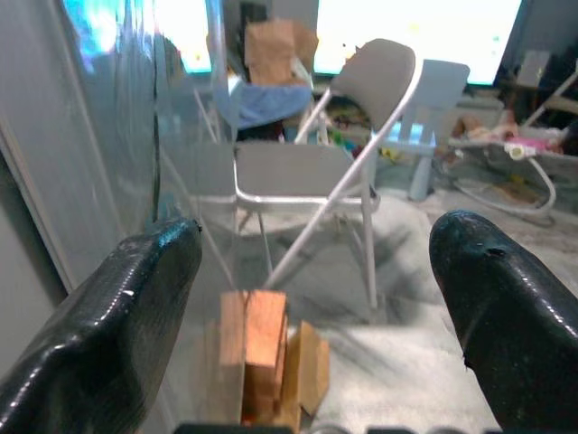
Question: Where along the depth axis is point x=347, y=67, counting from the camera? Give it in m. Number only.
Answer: 1.055

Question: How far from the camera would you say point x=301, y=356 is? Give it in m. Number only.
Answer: 0.879

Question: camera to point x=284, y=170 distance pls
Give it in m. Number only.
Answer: 0.985

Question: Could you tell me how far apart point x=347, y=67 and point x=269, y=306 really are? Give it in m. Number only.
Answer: 0.704

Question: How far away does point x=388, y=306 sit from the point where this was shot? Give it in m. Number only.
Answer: 1.130

